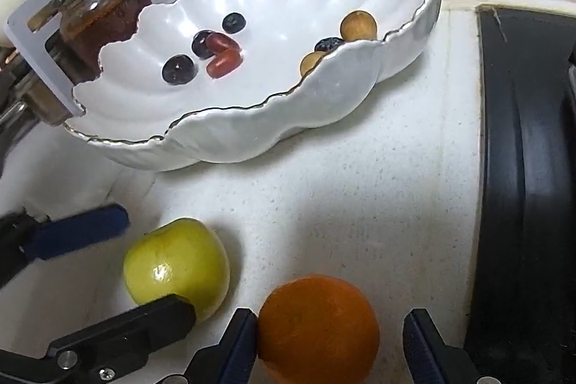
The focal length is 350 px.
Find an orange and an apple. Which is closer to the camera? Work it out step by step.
Orange: at (318, 336), depth ≈ 10.7 cm
Apple: at (175, 266), depth ≈ 12.7 cm
Comparison: 10.7 < 12.7
Closer to the camera: orange
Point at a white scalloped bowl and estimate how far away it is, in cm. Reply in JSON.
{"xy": [232, 109], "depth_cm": 12.4}
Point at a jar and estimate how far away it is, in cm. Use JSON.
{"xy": [107, 11], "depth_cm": 23.8}
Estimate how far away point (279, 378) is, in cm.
11.1
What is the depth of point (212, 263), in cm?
13.6
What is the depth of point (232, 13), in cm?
28.8
